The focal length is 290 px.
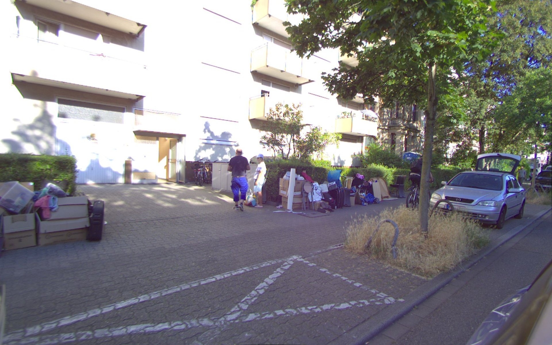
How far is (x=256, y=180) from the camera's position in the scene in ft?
27.9

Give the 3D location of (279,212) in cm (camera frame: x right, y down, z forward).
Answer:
(20, 114, 785)

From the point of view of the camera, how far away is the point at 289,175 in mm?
8374

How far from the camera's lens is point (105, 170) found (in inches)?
480

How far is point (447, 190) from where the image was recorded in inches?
312

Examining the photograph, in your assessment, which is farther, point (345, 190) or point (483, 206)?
point (345, 190)

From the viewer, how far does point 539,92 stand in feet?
46.5

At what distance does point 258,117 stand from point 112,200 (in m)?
10.3

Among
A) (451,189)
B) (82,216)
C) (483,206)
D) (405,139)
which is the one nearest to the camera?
(82,216)

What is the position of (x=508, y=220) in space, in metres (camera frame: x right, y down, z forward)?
(6.78, 1.42, 8.18)

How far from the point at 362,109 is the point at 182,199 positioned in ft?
57.8

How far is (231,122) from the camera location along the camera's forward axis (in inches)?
639

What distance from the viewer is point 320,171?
9838 millimetres

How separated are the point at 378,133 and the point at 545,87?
1268 centimetres

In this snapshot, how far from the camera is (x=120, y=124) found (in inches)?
491

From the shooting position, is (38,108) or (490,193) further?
(38,108)

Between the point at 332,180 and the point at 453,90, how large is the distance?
174 inches

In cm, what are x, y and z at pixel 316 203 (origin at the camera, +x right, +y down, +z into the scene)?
(133, 101, 860)

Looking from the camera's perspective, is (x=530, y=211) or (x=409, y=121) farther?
(x=409, y=121)

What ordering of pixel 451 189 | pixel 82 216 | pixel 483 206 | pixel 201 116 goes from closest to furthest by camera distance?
pixel 82 216
pixel 483 206
pixel 451 189
pixel 201 116

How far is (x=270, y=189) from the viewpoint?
906 cm

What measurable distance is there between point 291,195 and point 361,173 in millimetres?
4707

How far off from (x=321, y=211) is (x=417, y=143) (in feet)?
92.3
